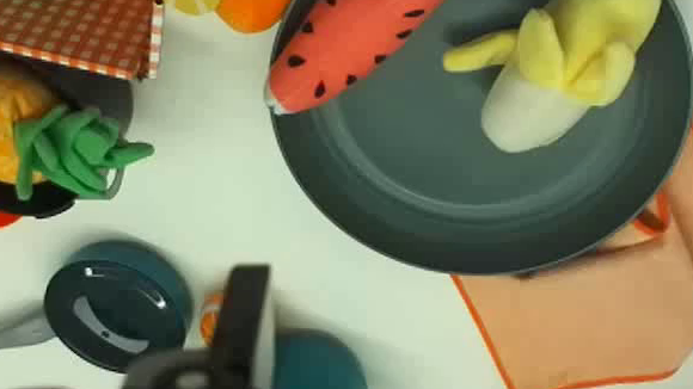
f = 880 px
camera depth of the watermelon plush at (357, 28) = 497 mm
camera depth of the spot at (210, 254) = 669 mm
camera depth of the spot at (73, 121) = 486 mm
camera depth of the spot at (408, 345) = 692 mm
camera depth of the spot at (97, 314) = 679 mm
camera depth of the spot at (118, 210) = 658 mm
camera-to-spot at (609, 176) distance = 569 mm
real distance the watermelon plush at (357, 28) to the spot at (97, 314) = 330 mm
